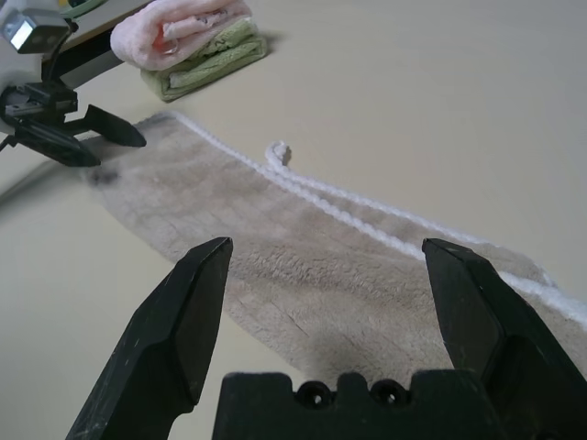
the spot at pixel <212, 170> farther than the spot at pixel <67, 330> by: 8 cm
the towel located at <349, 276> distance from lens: 22 cm
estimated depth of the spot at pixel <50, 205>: 39 cm
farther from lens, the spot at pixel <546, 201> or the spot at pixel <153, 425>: the spot at pixel <546, 201>
